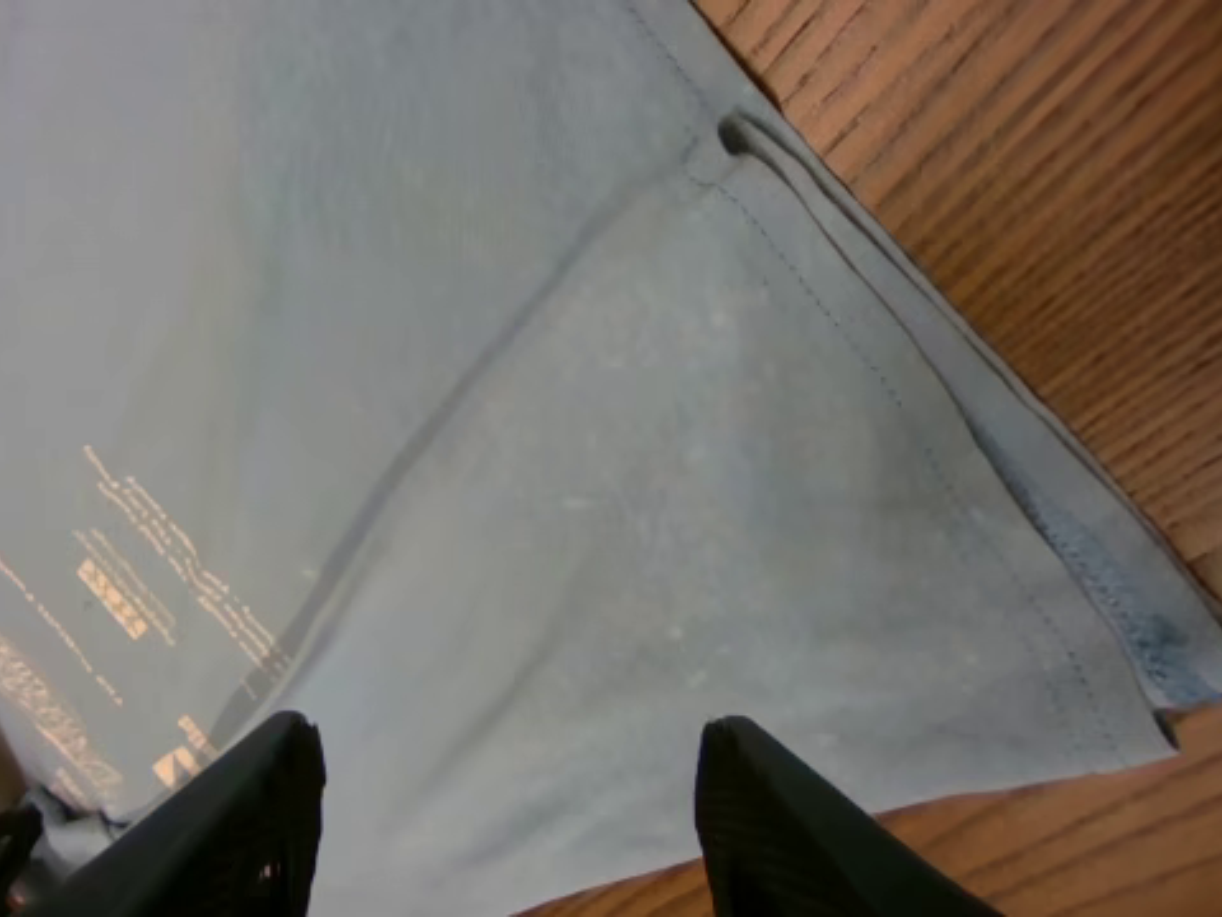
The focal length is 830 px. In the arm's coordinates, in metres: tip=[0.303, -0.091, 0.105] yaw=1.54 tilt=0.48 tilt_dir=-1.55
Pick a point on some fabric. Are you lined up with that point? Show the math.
Fabric: pixel (426, 411)
Where the gripper would land: (746, 415)
Gap right in the image ≈ -0.087 m
Gap up in the image ≈ -0.017 m
Image right, in the arm's axes = (cos(yaw), sin(yaw)) = (cos(1.54), sin(1.54)) = (0.031, 1.000)
Image up, in the arm's axes = (-sin(yaw), cos(yaw)) = (-1.000, 0.031)
Move = gap right × image right + gap up × image up = -0.087 × (0.031, 1.000) + (-0.017) × (-1.000, 0.031) = (0.014, -0.088) m
Target = tip + move = (0.303, -0.091) + (0.014, -0.088) = (0.317, -0.179) m
Distance to move = √(0.014² + (-0.088)²) = 0.089 m
Lined up (within 0.02 m)? 0.089 ≥ 0.02, so no
